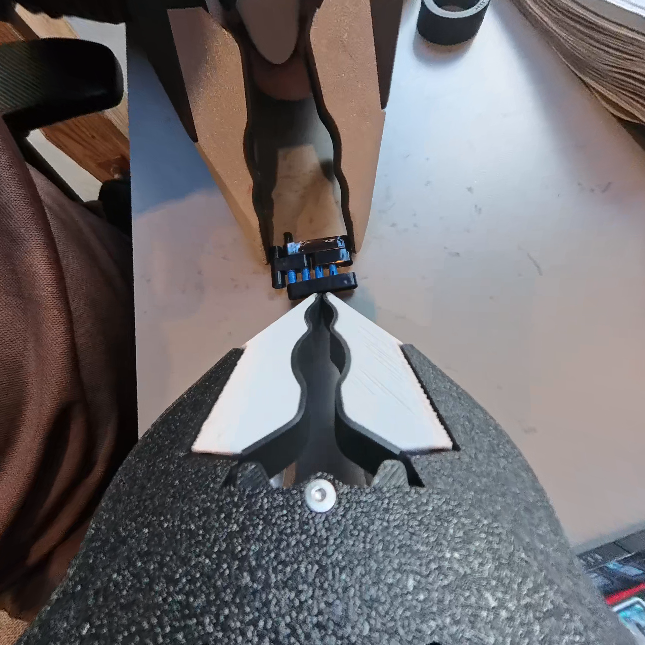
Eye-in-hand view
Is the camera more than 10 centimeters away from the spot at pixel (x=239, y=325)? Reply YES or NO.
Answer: YES
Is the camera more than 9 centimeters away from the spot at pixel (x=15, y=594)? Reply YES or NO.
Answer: YES
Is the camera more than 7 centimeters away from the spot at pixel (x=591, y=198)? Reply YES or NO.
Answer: YES
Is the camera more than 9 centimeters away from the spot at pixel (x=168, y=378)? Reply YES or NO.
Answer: YES
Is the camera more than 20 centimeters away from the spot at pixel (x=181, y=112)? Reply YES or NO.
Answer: NO
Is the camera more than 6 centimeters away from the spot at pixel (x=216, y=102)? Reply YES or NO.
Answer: YES
